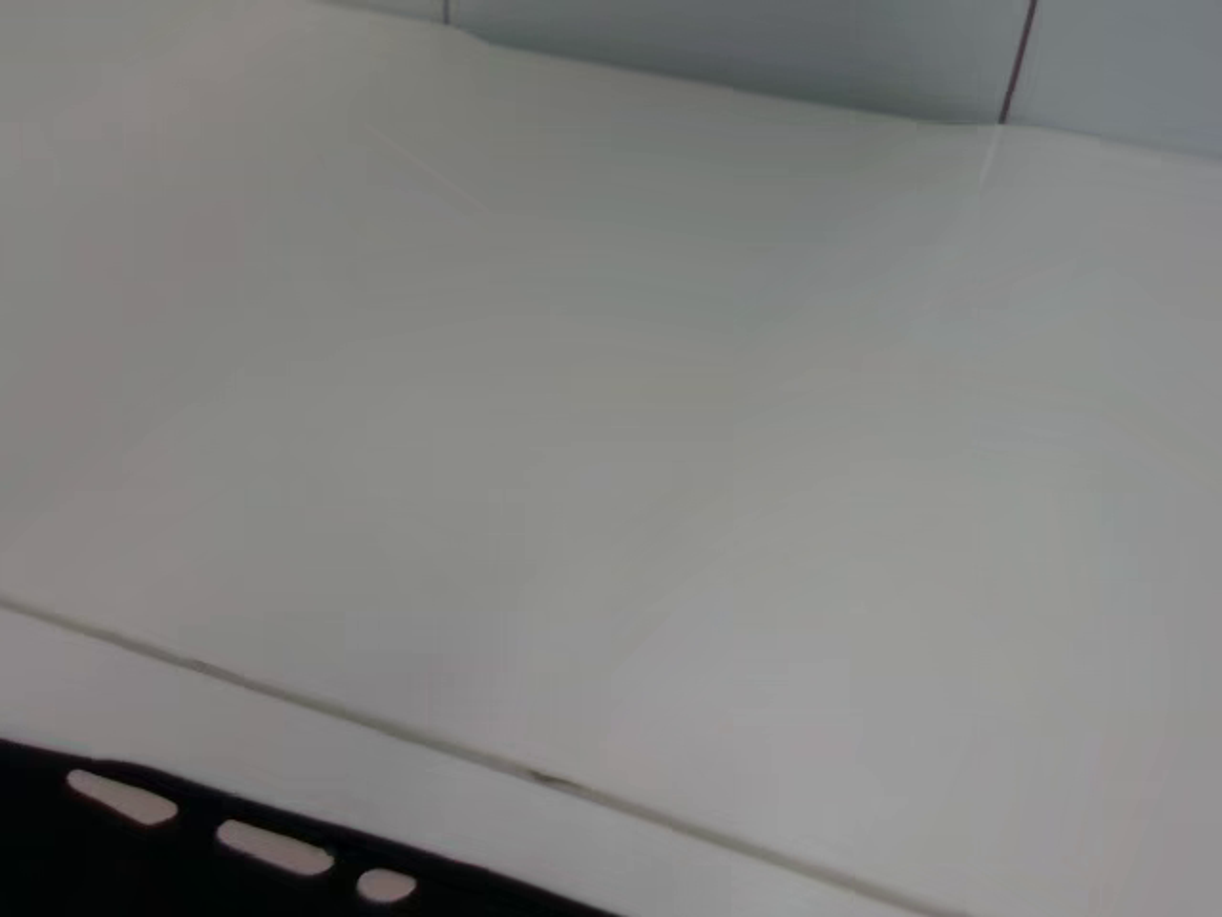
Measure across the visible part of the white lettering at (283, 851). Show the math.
Actual size: about 3.2 cm
Endpoints: (219, 829), (328, 868)
Apparent size = sqrt((328 - 219)^2 + (868 - 829)^2) = 116 px
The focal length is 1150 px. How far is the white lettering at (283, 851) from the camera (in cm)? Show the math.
Distance from the camera = focal length * actual size / apparent size = 1150 * 3.2 / 116 = 31.7 cm
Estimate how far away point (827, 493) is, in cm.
43.8
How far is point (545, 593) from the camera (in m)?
0.385
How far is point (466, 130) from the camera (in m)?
0.704
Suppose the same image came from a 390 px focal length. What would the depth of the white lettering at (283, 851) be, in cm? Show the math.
Distance from the camera = focal length * actual size / apparent size = 390 * 3.2 / 116 = 10.8 cm
